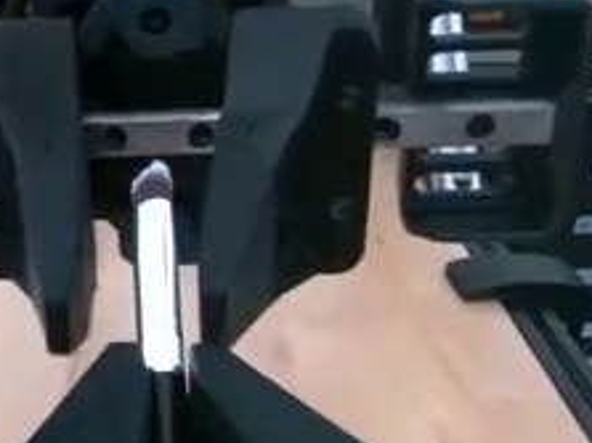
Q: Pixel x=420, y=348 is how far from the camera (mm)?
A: 392 millimeters
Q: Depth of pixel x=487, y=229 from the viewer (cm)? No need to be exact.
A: 21 centimeters
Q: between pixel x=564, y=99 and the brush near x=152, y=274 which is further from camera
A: pixel x=564, y=99
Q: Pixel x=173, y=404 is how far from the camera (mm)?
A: 97 millimeters
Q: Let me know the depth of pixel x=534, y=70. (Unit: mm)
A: 200 millimeters
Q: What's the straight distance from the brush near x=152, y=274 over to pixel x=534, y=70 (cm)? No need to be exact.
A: 12 centimeters
